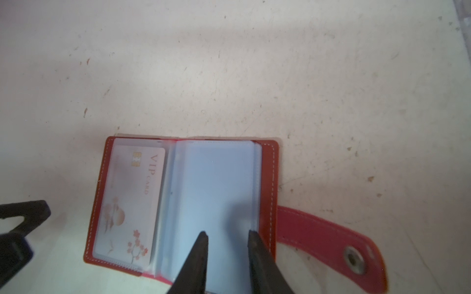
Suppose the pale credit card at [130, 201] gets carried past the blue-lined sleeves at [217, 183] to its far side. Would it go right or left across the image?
Right
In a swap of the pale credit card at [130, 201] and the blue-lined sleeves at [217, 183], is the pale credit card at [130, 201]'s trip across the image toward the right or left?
Right
